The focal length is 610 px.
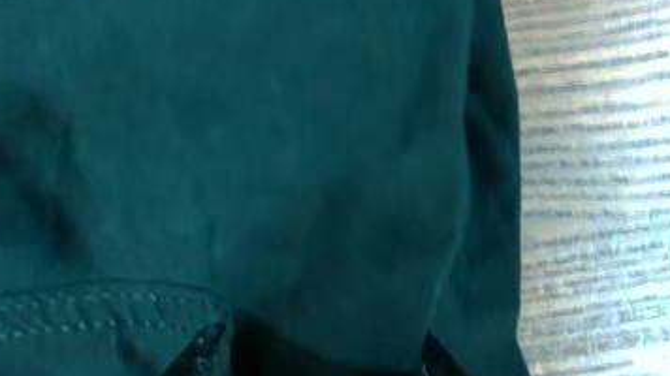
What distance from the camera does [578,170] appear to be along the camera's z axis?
11.8 cm

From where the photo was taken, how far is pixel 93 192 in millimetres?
121

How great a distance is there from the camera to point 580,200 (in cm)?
11.9

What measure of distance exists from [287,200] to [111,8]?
5.0cm

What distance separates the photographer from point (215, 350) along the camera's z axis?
0.084 m

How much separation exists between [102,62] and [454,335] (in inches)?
3.35

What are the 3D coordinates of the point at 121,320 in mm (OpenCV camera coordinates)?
(-43, 26, 124)

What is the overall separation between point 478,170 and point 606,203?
0.089ft

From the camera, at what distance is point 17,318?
12.6 centimetres

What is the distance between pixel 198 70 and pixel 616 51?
80 mm

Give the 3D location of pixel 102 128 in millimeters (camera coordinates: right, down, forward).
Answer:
(-46, -12, 118)

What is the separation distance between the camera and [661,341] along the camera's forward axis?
12.3 centimetres

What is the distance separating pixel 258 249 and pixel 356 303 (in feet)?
0.071

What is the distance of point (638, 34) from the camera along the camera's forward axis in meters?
0.113

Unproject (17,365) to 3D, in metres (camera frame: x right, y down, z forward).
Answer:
(-0.065, 0.036, 0.127)

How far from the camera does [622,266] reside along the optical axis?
0.396 ft

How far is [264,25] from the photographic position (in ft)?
0.371

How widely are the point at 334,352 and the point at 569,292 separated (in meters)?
0.048
